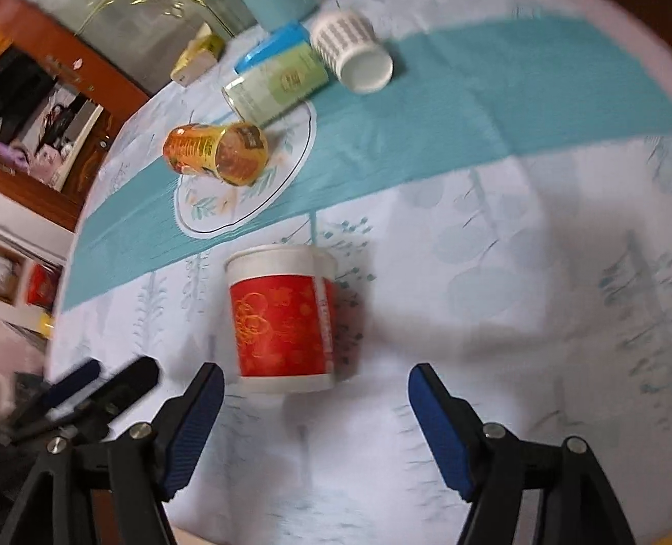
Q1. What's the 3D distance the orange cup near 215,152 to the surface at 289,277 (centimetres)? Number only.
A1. 16.0

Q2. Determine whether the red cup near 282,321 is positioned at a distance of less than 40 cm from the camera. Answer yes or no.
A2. Yes.

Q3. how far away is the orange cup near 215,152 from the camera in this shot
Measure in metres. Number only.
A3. 0.245

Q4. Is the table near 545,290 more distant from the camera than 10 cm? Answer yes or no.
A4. Yes.

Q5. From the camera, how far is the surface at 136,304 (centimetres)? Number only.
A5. 31.3

